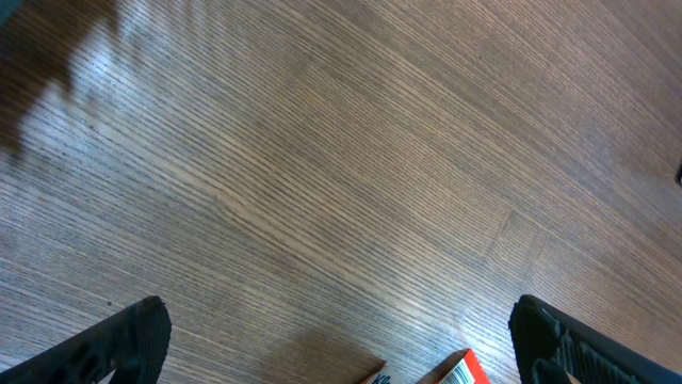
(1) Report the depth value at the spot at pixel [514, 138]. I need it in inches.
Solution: 9.3 inches
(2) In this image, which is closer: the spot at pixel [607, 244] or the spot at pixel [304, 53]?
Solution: The spot at pixel [304, 53]
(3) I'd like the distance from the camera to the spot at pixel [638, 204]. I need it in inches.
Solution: 10.7 inches
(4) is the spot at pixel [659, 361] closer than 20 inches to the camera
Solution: Yes
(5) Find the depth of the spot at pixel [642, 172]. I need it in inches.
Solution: 10.8 inches
